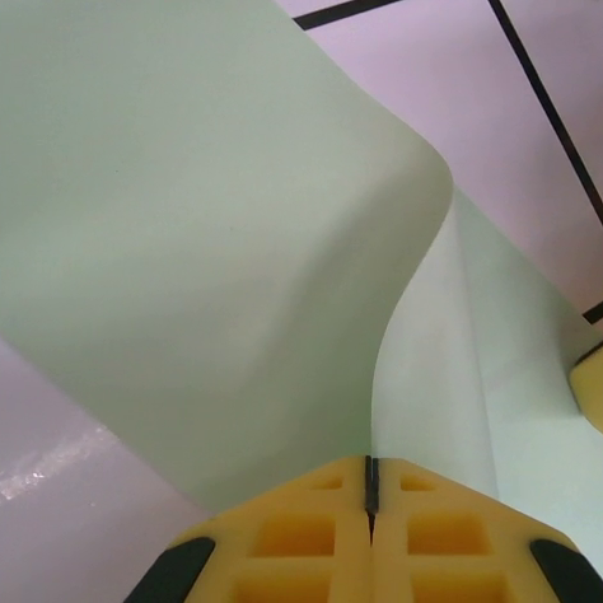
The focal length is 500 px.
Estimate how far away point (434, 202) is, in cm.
12.7
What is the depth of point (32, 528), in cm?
9.5
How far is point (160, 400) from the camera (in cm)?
10.4
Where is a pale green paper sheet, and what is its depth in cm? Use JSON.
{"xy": [199, 221], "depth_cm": 11.0}
